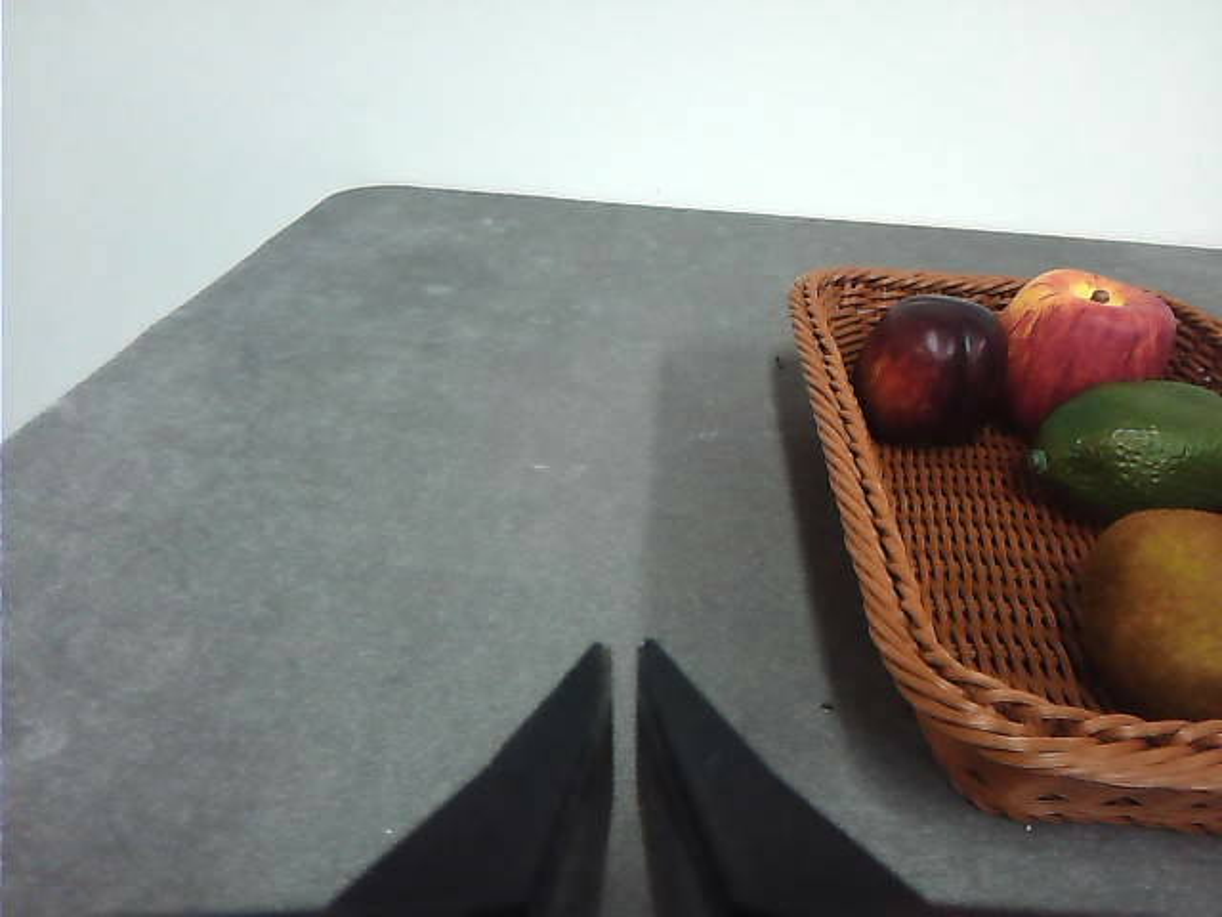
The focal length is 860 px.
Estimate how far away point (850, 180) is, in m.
0.692
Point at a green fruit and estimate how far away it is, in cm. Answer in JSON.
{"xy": [1127, 447], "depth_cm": 31.7}
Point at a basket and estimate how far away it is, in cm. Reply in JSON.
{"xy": [965, 558], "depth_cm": 32.3}
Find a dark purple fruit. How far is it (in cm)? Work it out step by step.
Position in the image: (930, 363)
Edges: (856, 368), (1005, 368)
Apparent size = 1005 - 856 = 149 px
Physical size: about 6.1 cm
Depth = focal length * physical size / apparent size = 860 * 6.1 / 149 = 35.2 cm
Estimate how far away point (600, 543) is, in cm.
33.5
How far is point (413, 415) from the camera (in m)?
0.409
